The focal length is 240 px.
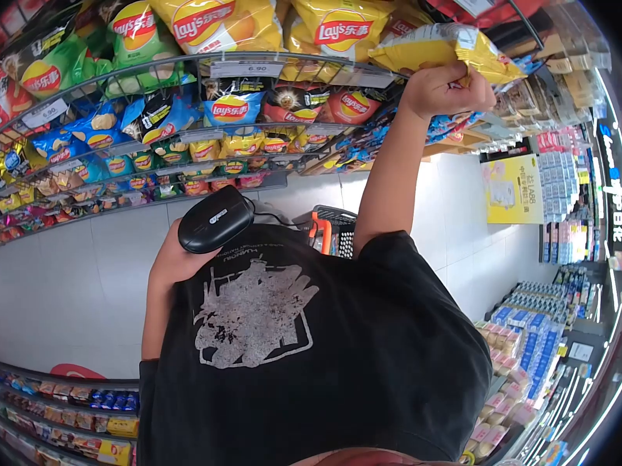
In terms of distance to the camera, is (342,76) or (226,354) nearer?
(226,354)

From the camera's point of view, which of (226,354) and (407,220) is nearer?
(226,354)

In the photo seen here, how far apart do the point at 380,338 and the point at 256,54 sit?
0.37m

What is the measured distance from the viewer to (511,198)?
7.884ft

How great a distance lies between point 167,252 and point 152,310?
0.11 meters

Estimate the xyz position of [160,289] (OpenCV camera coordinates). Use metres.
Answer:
(-0.227, 0.087, 0.303)

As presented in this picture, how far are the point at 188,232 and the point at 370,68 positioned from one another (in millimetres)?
378

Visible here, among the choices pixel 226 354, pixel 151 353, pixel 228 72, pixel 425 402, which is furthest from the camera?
pixel 151 353

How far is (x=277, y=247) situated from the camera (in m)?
0.42

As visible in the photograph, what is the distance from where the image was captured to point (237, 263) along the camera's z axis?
1.192 ft

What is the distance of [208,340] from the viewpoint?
0.24 meters

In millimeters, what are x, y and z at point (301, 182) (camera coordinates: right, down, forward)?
(-58, -331, 1552)

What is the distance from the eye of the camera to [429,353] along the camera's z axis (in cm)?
18.9

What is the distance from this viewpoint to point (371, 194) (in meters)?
0.39

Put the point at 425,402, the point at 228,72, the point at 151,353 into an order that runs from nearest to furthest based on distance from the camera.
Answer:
the point at 425,402 < the point at 228,72 < the point at 151,353

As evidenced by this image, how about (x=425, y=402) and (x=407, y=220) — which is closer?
(x=425, y=402)

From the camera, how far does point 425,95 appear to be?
9.81 inches

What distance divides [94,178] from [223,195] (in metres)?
0.65

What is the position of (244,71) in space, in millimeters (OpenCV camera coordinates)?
(-90, -229, 272)

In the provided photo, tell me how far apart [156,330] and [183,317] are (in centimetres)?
8.2

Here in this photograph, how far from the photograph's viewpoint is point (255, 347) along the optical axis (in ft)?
0.78

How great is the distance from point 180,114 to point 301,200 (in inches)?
45.34

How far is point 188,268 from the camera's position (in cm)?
30.4
